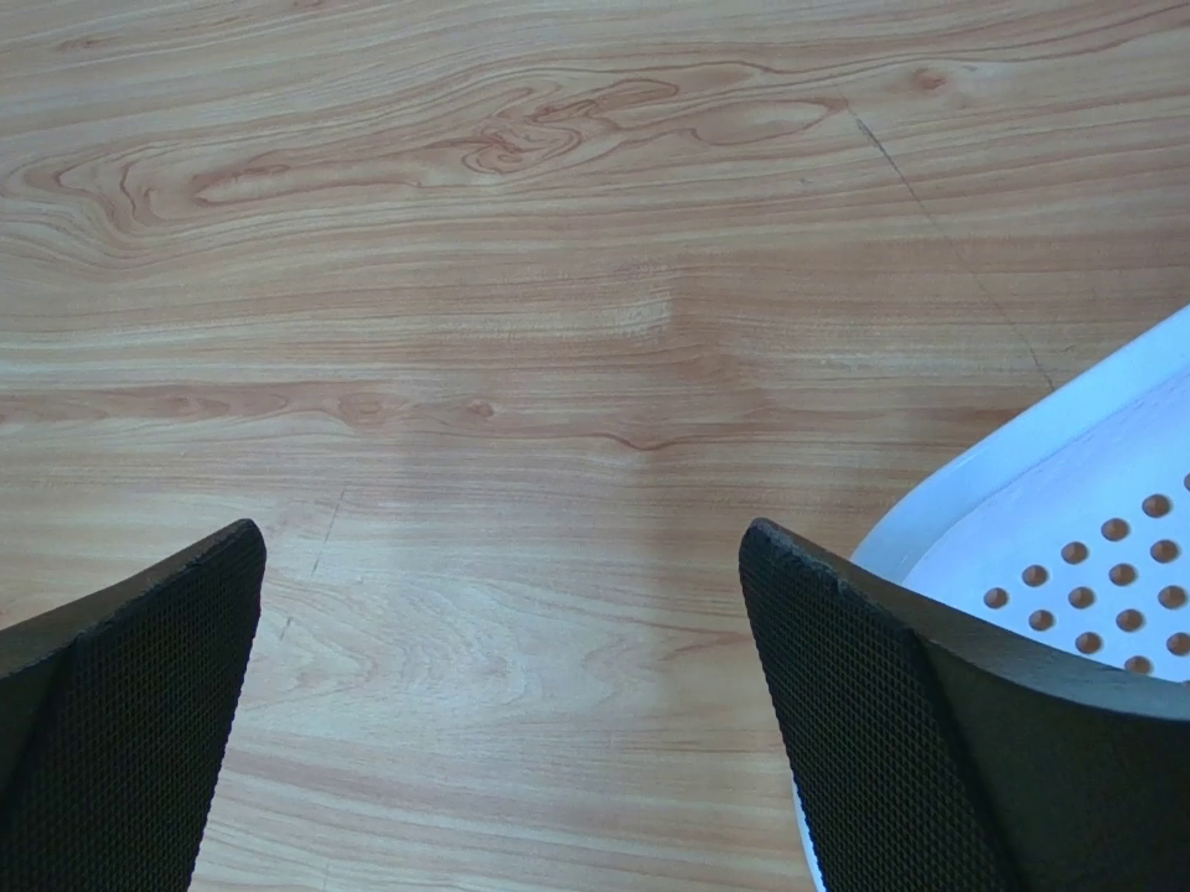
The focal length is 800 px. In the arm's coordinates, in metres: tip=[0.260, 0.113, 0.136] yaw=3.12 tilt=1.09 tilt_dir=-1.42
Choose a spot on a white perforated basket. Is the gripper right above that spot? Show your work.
White perforated basket: pixel (1111, 528)
Spot straight below the gripper: (627, 559)
Error right in the picture ≈ 0.135 m
Error up in the picture ≈ 0.005 m
Picture right, in the arm's axes = (cos(yaw), sin(yaw)) = (cos(3.12), sin(3.12)) = (-1.000, 0.022)
Picture up, in the arm's axes = (-sin(yaw), cos(yaw)) = (-0.022, -1.000)
Move = error right × picture right + error up × picture up = 0.135 × (-1.000, 0.022) + 0.005 × (-0.022, -1.000) = (-0.135, -0.002) m
New position = tip + move = (0.260, 0.113) + (-0.135, -0.002) = (0.125, 0.111) m
Distance to move = √((-0.135)² + (-0.002)²) = 0.135 m
Lined up (within 0.02 m)? 0.135 ≥ 0.02, so no
